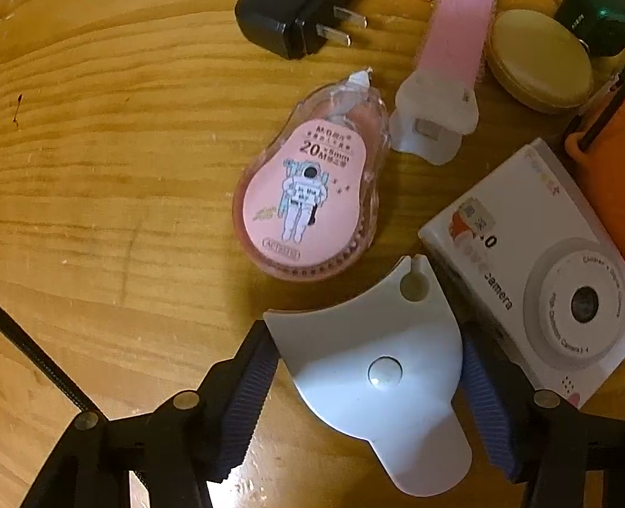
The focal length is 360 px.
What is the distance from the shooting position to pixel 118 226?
13.8 cm

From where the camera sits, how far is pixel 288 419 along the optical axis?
12.4 cm

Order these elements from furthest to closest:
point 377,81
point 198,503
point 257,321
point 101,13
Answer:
point 101,13 > point 377,81 > point 257,321 > point 198,503

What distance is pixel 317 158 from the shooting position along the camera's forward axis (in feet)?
0.37

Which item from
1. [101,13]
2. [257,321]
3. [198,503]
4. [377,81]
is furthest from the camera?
[101,13]

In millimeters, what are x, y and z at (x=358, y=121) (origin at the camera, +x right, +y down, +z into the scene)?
(15, -44, 115)

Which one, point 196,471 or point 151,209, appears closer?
point 196,471

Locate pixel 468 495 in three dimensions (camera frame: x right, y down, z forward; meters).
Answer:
(0.059, 0.100, 0.113)

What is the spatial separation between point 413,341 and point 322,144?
6.8 centimetres

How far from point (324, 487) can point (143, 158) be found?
152 mm

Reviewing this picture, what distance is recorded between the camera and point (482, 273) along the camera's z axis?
0.10m

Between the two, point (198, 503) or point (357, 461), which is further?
point (357, 461)

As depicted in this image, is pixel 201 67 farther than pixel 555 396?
Yes

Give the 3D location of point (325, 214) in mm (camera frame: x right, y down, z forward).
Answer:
(4, -12, 112)

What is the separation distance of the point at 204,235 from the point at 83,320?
7.2 centimetres

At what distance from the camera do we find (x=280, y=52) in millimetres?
130

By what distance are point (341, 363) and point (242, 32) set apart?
0.13 m

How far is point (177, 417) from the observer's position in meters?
0.07

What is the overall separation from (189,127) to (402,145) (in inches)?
3.43

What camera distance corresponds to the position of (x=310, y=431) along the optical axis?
0.12m

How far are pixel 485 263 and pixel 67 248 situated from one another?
0.17m

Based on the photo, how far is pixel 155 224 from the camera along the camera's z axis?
0.14 meters

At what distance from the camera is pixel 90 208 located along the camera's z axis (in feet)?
0.46
